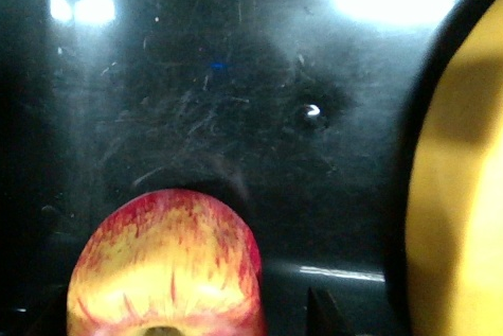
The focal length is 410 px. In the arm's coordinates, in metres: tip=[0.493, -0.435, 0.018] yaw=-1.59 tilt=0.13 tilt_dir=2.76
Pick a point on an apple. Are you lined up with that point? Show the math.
Apple: pixel (166, 295)
Spot straight below the gripper: (188, 310)
Gap right in the image ≈ 0.000 m
Gap up in the image ≈ 0.033 m
Image right, in the arm's axes = (cos(yaw), sin(yaw)) = (cos(-1.59), sin(-1.59)) = (-0.019, -1.000)
Image up, in the arm's axes = (-sin(yaw), cos(yaw)) = (1.000, -0.019)
Move = gap right × image right + gap up × image up = 0.000 × (-0.019, -1.000) + 0.033 × (1.000, -0.019) = (0.033, -0.001) m
Goal = tip + move = (0.493, -0.435) + (0.033, -0.001) = (0.526, -0.436) m
Distance to move = √(0.033² + (-0.001)²) = 0.033 m
Lined up (within 0.02 m)? 0.033 ≥ 0.02, so no
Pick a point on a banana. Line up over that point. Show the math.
Banana: pixel (481, 215)
Spot straight below the gripper: (188, 310)
Gap right in the image ≈ 0.099 m
Gap up in the image ≈ 0.046 m
Image right, in the arm's axes = (cos(yaw), sin(yaw)) = (cos(-1.59), sin(-1.59)) = (-0.019, -1.000)
Image up, in the arm's axes = (-sin(yaw), cos(yaw)) = (1.000, -0.019)
Move = gap right × image right + gap up × image up = 0.099 × (-0.019, -1.000) + 0.046 × (1.000, -0.019) = (0.044, -0.100) m
Goal = tip + move = (0.493, -0.435) + (0.044, -0.100) = (0.537, -0.535) m
Distance to move = √(0.044² + (-0.100)²) = 0.109 m
Lined up before the move (within 0.02 m)? 0.109 ≥ 0.02, so no
